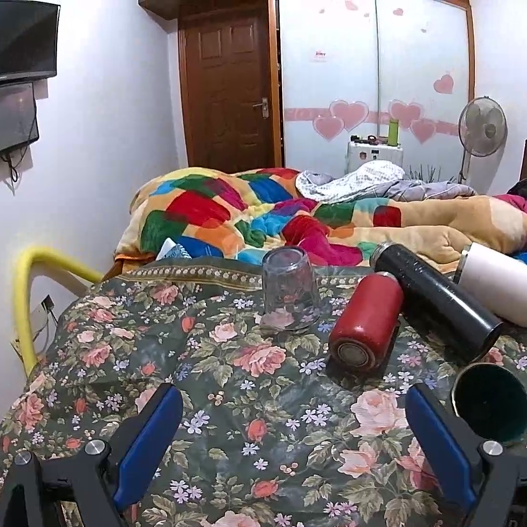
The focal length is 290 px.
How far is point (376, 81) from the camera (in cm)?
157.1
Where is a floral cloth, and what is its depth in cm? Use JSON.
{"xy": [294, 494], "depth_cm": 20.2}
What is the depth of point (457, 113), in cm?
163.2
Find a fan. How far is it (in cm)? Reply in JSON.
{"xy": [482, 127], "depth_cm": 126.7}
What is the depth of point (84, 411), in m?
0.300
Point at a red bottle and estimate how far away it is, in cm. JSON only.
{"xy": [363, 331], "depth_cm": 26.9}
